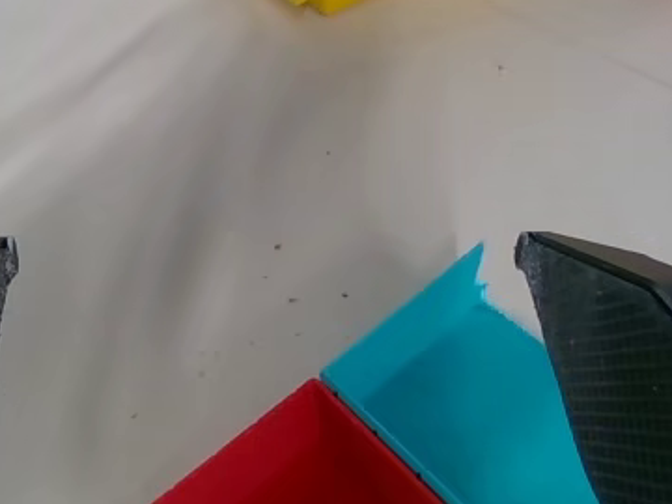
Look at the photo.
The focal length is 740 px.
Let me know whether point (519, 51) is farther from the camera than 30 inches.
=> no
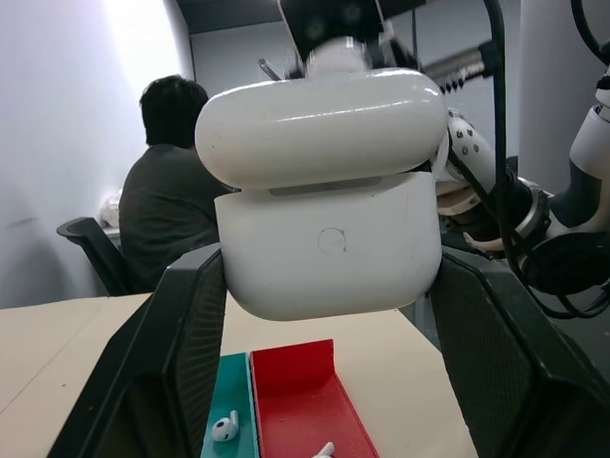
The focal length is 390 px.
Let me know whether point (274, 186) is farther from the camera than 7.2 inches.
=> no
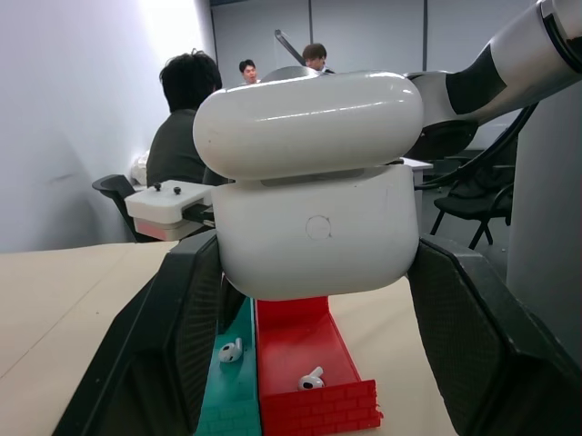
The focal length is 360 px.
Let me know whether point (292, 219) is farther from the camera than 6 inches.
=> no
